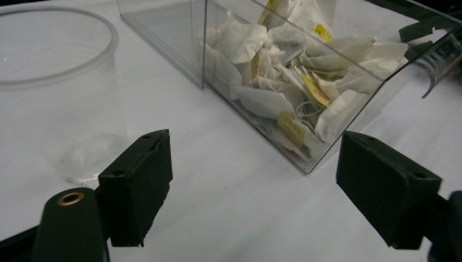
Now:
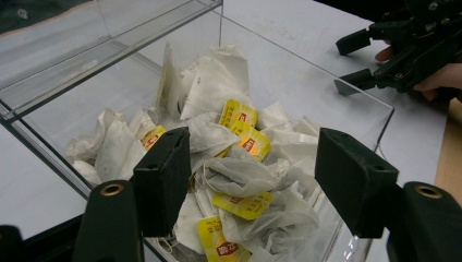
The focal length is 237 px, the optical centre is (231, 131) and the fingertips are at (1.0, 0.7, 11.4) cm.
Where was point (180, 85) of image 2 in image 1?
[287, 4]
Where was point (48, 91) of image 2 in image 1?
out of view
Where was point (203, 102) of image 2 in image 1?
[301, 19]
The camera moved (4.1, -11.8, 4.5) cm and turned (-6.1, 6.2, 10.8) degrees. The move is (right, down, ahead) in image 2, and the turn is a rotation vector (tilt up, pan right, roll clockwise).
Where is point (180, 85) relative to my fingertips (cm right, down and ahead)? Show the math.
Same point in image 1: (287, 4)
Lens distortion: small
With the camera's turn undone = (287, 4) rotated by (6.1, -6.2, -10.8) degrees = (235, -35)
Disparity in y = -35 - 85 = -120 px
Pixels from centre = -35 - 131 = -166 px
Depth = (focal length * move down - pixels from centre * move ahead) / disparity = (237 * (-11.8) - (-166) * 4.5) / (-120) = (-2796.6 - (-747)) / (-120) = -2049.6 / (-120) = 17.1 cm
Right of the camera = (x - centre x) * depth / focal length = (180 - 231) * 17.1 / 237 = -3.7 cm
Down from the camera = (y - centre y) * depth / focal length = (85 - 131) * 17.1 / 237 = -3.3 cm
From the fingertips = (right, down, depth) - fingertips = (-3.7, -3.3, 17.1) - (1.0, 0.7, 11.4) = (-4.7, -4.0, 5.7) cm
Between the fingers? no
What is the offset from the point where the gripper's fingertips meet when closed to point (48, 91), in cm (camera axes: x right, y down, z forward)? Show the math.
Same point in image 1: out of view, so can't triangulate
Estimated depth: about 11.1 cm
Right of the camera = (x - centre x) * depth / focal length = (48 - 231) * 11.1 / 237 = -8.6 cm
Down from the camera = (y - centre y) * depth / focal length = (91 - 131) * 11.1 / 237 = -1.9 cm
From the fingertips = (right, down, depth) - fingertips = (-8.6, -1.9, 11.1) - (1.0, 0.7, 11.4) = (-9.6, -2.6, -0.3) cm
Between the fingers? no
